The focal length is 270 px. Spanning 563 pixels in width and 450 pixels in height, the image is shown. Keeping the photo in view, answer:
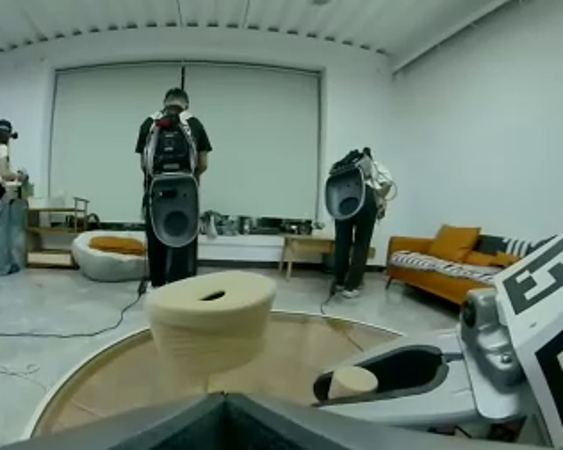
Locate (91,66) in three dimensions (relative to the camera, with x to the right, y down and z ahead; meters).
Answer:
(-2.424, -2.293, 2.895)

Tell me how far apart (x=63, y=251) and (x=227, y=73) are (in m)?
3.116

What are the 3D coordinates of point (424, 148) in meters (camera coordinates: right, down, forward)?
(1.833, -0.992, 3.378)

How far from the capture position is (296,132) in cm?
366.6

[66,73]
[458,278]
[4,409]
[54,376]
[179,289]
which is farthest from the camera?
[66,73]

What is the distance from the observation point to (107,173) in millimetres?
3059

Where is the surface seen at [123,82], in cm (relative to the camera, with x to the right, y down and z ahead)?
(-198.1, -199.0, 304.7)

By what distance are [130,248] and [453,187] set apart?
139.24 inches

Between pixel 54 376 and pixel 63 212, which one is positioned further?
pixel 63 212

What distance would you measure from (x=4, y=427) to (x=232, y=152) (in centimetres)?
345.4

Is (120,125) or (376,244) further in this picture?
(376,244)

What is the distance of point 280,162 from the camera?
143.13 inches

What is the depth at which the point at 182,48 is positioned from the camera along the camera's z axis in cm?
300.6

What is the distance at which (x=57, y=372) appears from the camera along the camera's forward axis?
2.555 ft

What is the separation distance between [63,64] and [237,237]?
3.374 meters

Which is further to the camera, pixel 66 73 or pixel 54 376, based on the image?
pixel 66 73

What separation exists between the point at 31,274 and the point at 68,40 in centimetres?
310.4

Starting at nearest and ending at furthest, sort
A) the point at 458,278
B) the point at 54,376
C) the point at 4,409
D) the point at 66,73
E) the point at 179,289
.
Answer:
1. the point at 179,289
2. the point at 4,409
3. the point at 54,376
4. the point at 458,278
5. the point at 66,73

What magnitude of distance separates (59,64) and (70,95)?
0.450m

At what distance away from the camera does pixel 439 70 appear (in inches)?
119.45

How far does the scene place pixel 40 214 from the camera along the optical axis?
2548 mm

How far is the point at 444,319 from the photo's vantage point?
6.799 ft

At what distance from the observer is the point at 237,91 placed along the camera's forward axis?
3444 millimetres
